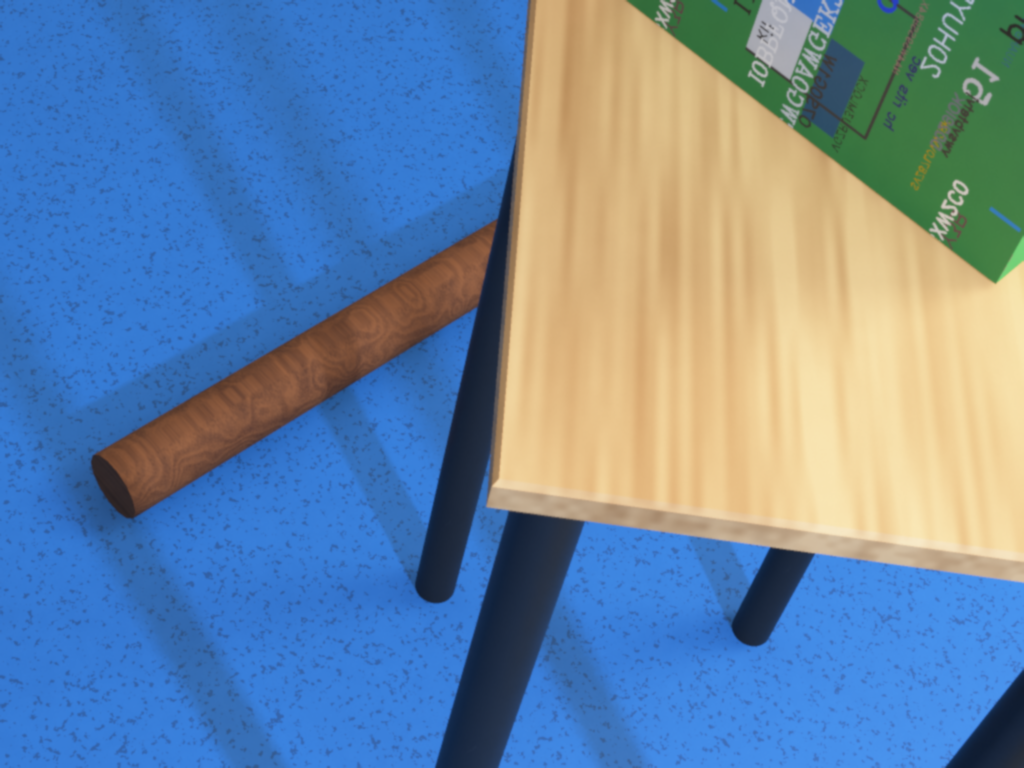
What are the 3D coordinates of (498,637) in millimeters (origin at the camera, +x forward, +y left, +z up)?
(349, 3, -49)

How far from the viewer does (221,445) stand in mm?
610

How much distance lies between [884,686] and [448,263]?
21.7 cm

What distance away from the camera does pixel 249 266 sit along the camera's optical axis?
68.4cm

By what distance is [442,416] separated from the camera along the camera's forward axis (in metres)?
0.656

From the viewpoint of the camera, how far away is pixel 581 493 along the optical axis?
0.952 ft

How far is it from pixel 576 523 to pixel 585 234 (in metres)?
0.052

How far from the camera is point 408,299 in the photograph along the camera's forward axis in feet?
2.144

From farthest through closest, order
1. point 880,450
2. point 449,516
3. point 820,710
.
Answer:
point 820,710 > point 449,516 > point 880,450

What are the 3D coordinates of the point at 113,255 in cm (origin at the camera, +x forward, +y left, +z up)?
(67.7, 15.0, 4.8)

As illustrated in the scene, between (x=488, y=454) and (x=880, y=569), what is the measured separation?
0.178m

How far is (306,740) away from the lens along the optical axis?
570 millimetres

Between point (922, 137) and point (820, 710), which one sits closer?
point (922, 137)

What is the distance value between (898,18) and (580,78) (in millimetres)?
64

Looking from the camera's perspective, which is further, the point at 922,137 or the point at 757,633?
the point at 757,633

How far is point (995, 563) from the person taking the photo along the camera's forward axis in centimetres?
29.8

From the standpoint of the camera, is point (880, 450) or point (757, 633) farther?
point (757, 633)

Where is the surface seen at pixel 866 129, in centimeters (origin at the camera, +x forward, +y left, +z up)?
(33.5, -6.6, 4.7)

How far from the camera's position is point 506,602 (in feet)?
1.112

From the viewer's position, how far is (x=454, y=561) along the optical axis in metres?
0.588

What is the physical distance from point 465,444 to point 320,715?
0.108 metres

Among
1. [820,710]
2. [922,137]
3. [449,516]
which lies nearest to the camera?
[922,137]

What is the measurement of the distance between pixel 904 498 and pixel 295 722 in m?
0.317
